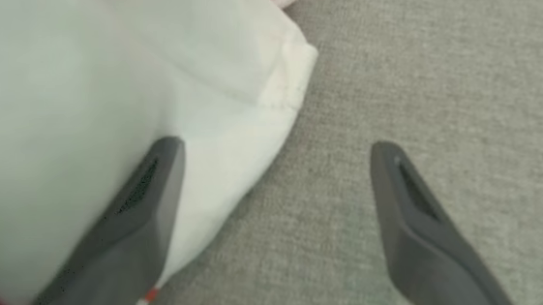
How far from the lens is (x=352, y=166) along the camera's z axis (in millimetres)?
131

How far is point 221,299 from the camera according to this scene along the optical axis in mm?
111

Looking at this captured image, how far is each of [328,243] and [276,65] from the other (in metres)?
0.05

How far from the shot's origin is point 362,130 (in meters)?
0.14

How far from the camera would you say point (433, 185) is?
5.03 inches

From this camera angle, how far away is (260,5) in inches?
5.01

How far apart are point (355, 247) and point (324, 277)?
0.01 metres

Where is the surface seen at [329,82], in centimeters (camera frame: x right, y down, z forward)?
(1.8, -2.2, 14.8)

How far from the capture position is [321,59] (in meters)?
0.15

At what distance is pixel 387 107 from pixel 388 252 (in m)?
0.06

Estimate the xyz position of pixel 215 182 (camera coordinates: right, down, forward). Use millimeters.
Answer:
(-14, 7, 116)

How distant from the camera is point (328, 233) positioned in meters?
0.12

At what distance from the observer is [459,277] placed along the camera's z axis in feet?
0.24

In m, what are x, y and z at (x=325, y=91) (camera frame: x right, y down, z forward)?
(0.017, -0.019, 0.146)

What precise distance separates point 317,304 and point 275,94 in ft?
0.18

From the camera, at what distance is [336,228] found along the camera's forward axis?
0.12 m

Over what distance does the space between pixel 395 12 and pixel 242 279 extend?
0.363 ft

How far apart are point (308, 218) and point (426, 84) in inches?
2.39
